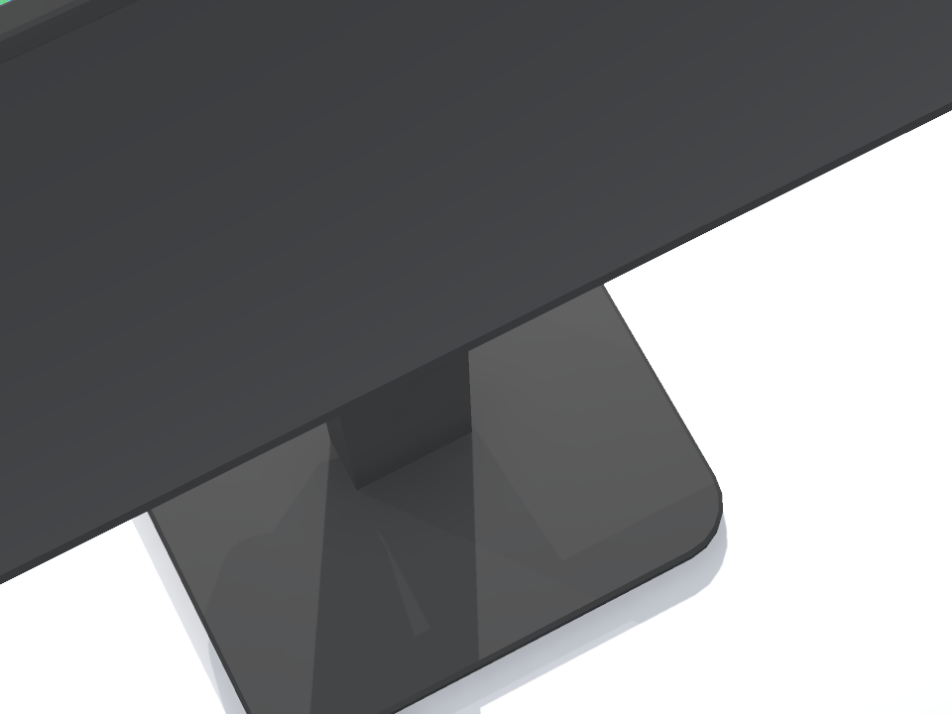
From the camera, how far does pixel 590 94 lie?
2.142ft

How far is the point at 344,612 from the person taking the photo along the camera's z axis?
91.7 centimetres

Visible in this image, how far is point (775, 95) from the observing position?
2.397ft

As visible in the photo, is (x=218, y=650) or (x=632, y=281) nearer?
(x=218, y=650)

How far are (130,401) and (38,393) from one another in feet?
0.15

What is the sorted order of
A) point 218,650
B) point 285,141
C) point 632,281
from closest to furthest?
1. point 285,141
2. point 218,650
3. point 632,281

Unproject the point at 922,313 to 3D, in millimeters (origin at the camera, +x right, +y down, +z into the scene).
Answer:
(196, -19, 967)

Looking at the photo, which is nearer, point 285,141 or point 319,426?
point 285,141

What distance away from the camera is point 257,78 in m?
0.54

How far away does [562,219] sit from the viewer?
735mm

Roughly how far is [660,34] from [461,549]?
1.115 ft

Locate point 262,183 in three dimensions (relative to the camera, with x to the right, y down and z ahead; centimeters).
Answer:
(-5.8, -4.7, 59.6)

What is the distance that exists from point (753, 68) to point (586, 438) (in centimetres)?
27.5

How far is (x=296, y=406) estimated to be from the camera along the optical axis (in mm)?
769

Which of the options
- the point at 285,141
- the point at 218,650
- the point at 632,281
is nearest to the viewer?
the point at 285,141

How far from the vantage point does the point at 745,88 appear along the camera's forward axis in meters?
0.71

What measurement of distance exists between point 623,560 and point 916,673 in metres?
0.13

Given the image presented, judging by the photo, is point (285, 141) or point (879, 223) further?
point (879, 223)

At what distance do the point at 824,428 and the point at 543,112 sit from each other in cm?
34.5

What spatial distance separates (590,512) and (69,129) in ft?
1.48

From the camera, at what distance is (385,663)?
909mm

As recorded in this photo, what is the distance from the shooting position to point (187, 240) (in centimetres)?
60.5

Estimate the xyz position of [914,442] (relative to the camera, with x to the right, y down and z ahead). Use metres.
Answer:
(0.188, 0.037, 0.948)
